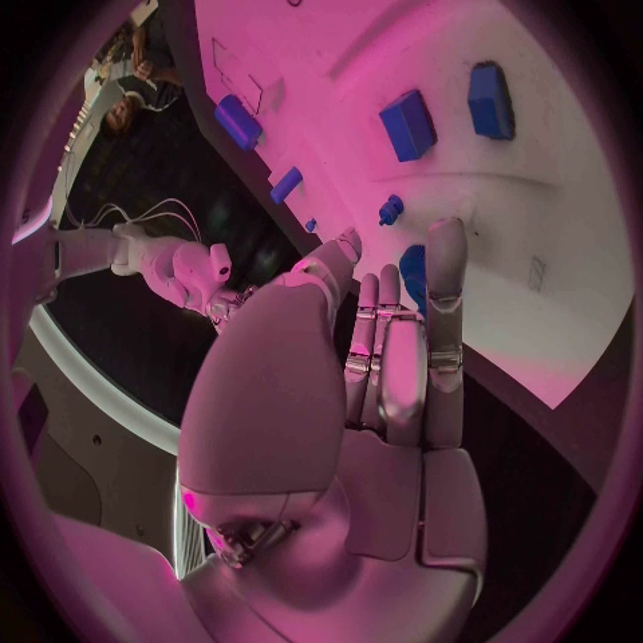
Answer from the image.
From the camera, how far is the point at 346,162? approximately 130 mm
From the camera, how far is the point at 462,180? approximately 67 mm
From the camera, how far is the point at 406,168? approximately 85 mm
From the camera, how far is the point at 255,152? approximately 243 mm
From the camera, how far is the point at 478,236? approximately 81 mm
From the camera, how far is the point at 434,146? approximately 61 mm
